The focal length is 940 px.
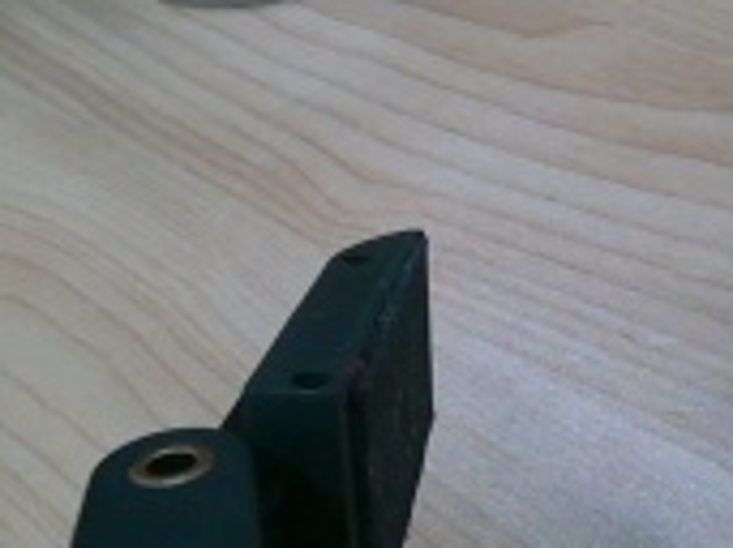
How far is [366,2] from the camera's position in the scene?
8.86 inches

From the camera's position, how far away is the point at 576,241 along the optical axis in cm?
16.3

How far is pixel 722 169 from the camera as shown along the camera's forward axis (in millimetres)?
167

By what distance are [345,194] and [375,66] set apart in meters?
0.039

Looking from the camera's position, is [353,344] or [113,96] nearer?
[353,344]

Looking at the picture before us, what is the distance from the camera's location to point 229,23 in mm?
229

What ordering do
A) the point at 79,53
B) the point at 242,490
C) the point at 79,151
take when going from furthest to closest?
the point at 79,53 > the point at 79,151 > the point at 242,490

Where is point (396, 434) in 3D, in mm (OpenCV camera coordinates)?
(3, 15, 87)

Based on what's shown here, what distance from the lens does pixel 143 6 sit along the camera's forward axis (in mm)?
241

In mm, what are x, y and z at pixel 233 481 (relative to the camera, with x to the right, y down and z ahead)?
(-9, 15, 69)

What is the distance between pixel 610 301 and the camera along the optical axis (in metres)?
0.153

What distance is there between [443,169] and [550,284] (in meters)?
0.037

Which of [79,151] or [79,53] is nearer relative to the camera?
[79,151]

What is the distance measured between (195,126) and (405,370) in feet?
0.419

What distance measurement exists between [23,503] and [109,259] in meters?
0.049

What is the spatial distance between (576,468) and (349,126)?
0.302ft

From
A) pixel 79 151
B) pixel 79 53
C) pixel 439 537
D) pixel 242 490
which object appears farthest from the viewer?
pixel 79 53

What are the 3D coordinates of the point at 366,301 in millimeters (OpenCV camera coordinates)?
(0, 3, 88)

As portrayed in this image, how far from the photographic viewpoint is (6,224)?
197mm

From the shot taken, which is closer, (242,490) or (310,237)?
(242,490)

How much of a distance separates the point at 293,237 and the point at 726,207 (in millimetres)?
80

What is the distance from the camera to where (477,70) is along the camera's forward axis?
0.657 feet

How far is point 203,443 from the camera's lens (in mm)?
74
